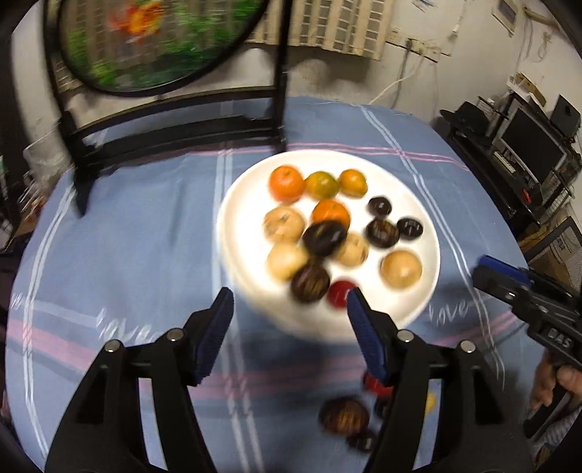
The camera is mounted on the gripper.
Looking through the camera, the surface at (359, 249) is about 217 mm away.
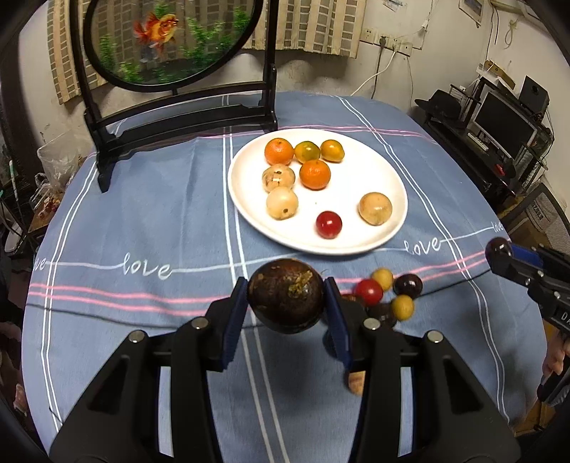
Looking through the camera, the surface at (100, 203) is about 271 mm away.
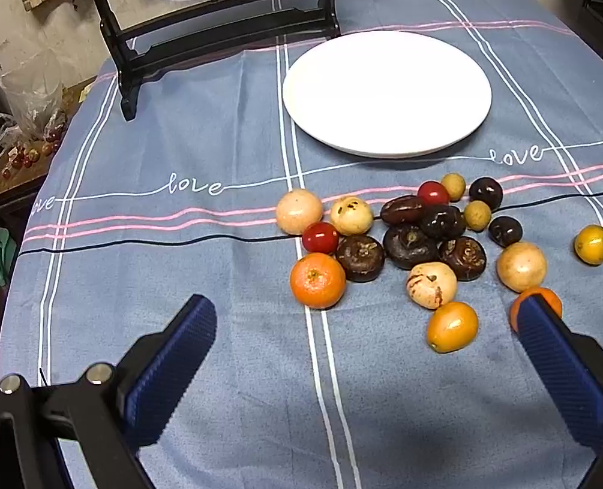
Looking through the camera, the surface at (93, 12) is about 952 mm away.
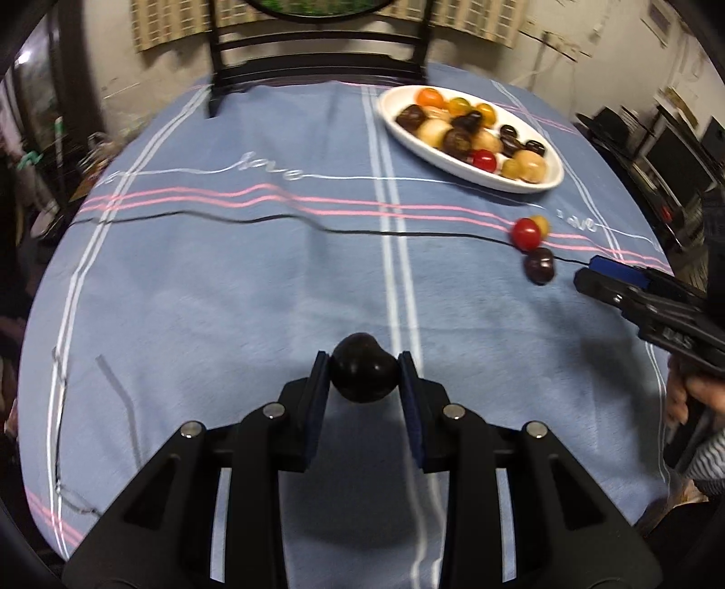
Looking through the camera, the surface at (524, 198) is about 275 mm away.
